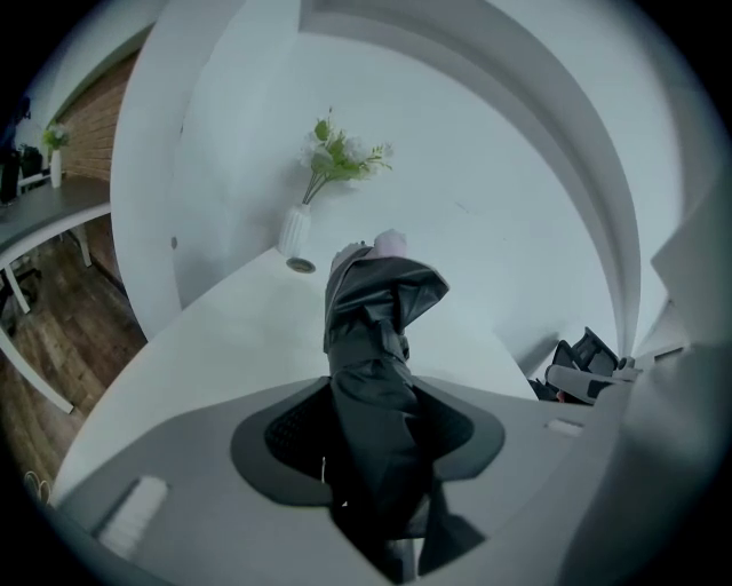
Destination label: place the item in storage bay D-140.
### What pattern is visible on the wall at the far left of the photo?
The wall shows a pattern of brown bricks laid in rows.

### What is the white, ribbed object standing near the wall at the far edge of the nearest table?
A vase

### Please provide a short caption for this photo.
Gripper holding a dark object above a white table

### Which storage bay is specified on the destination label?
D-140

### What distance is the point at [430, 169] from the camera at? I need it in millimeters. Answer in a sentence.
Along the camera's viewing axis, the point at [430, 169] is 340 millimeters out.

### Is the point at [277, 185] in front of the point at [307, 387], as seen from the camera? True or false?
False

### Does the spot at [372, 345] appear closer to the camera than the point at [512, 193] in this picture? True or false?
True

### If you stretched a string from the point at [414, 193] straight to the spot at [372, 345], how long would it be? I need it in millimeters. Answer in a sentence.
Measured in 3D, the distance from the point at [414, 193] to the spot at [372, 345] is 394 millimeters.

